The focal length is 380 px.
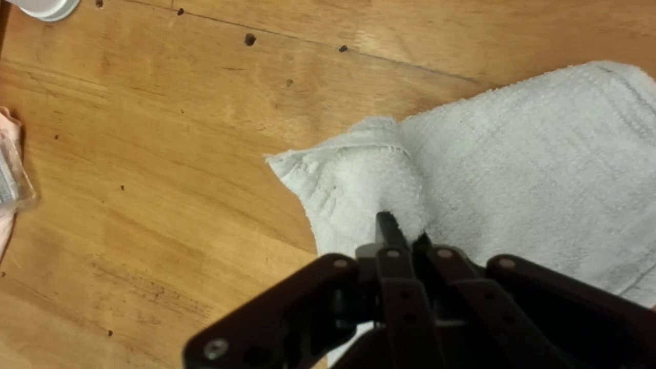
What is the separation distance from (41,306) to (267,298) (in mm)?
418

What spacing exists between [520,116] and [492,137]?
1.7cm

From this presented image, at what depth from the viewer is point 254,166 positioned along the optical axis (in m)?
0.301

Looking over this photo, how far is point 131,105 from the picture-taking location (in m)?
0.336

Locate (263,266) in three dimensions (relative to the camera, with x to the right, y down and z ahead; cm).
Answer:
(-5.4, 6.5, 30.6)

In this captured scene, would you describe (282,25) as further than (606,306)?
Yes

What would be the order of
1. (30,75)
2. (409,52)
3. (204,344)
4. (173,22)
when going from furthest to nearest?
1. (30,75)
2. (173,22)
3. (409,52)
4. (204,344)

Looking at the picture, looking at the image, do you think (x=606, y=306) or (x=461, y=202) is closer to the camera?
(x=606, y=306)

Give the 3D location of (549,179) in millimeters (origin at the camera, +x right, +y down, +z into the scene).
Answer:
(117, -4, 199)

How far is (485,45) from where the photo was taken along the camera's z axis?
0.240 meters

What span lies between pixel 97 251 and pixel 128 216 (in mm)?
54

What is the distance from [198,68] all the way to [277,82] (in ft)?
0.241

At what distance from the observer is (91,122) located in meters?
0.353

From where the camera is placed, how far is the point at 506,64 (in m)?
0.237

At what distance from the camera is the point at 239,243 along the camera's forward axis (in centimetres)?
31.1

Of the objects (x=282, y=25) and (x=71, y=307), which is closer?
(x=282, y=25)

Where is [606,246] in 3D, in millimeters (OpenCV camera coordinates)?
(146, 32, 199)

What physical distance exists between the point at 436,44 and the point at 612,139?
117mm

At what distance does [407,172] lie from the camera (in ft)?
0.575

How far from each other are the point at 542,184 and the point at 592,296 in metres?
0.110

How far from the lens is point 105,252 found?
35.9cm

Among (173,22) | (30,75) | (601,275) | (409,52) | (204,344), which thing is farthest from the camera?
(30,75)

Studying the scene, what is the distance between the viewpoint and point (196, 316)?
0.332 m
